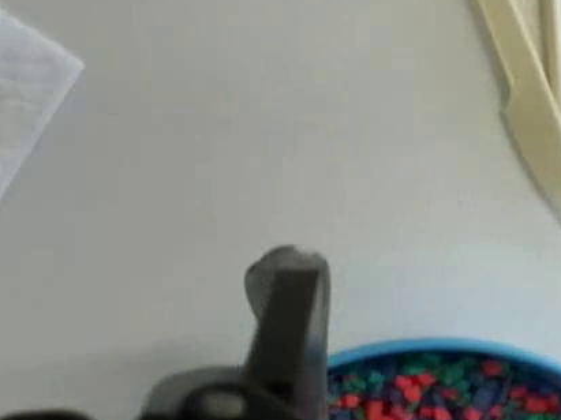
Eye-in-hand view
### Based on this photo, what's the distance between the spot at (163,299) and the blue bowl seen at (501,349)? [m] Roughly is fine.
approx 0.12m

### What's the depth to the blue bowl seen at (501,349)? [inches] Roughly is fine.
Estimated at 11in.

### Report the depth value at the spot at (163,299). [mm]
Roughly 352mm.

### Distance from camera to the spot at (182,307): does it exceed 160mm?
Yes.

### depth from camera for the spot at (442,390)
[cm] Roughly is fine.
Roughly 32cm.

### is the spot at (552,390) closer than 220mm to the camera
No.

